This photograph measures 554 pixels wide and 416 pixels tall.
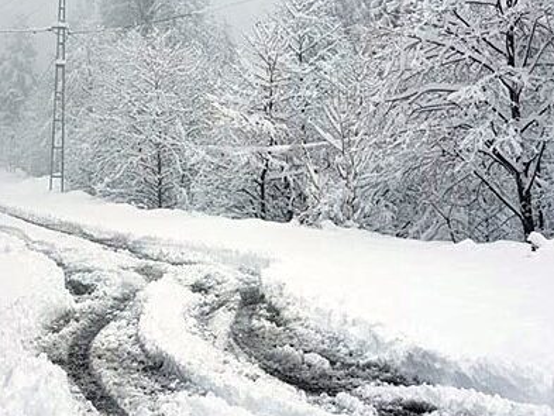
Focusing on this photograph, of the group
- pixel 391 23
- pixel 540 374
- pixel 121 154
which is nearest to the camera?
pixel 540 374

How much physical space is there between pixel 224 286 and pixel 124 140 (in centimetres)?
1694

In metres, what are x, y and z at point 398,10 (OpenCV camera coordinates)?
(2.69, -4.43, 14.32)

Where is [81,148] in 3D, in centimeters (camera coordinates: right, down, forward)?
(-940, -283, 2954)

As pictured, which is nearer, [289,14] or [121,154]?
[289,14]

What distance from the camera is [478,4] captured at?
1273cm

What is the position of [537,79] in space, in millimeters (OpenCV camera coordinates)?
(4759, -2374, 12089)

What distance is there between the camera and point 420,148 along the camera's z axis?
12873 millimetres

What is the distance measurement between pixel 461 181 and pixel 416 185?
128 centimetres

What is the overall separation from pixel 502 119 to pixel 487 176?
1.53m

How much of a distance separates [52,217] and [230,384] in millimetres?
14837

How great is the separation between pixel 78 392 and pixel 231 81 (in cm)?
1775

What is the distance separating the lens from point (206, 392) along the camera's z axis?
516cm

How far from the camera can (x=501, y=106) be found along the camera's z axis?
11925 mm

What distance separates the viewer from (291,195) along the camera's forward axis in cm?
2055

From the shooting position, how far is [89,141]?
93.4 ft

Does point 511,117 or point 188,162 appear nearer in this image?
point 511,117

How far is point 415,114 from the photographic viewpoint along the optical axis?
12.6m

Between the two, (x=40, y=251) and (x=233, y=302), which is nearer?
(x=233, y=302)

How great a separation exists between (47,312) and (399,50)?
835cm

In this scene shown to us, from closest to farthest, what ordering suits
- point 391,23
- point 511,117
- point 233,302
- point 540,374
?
point 540,374
point 233,302
point 511,117
point 391,23

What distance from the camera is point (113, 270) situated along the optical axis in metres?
10.5

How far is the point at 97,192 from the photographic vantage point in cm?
2612
